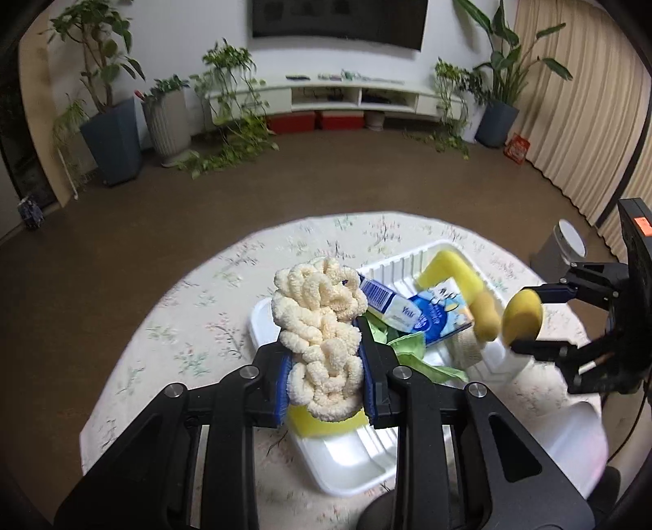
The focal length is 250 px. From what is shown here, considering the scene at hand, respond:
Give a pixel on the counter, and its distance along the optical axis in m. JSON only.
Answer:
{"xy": [183, 326], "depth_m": 0.236}

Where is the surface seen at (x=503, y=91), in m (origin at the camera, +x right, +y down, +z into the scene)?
(1.715, -1.618, 1.517)

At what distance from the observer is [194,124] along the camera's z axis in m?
1.37

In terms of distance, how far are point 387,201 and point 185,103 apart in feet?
4.57

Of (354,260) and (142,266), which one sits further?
(142,266)

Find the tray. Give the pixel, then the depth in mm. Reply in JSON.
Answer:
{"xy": [346, 461], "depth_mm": 163}

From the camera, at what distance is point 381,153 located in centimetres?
151.1

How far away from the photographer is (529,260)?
1010 millimetres

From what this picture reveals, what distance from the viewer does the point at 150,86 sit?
1011mm

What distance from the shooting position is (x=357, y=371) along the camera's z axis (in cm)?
7.9

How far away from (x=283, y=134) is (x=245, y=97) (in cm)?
45.1

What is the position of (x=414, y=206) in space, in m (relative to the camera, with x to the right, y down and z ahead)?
(0.449, -0.271, 1.178)

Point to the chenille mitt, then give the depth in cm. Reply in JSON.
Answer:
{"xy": [322, 326], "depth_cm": 8.9}

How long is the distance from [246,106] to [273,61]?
48.6cm

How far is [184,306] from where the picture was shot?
0.825 ft

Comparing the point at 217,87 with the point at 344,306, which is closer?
the point at 344,306

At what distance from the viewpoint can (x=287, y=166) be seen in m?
1.33

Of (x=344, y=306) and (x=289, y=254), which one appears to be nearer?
(x=344, y=306)

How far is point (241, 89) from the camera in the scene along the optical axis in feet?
3.78

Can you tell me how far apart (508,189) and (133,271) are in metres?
2.33
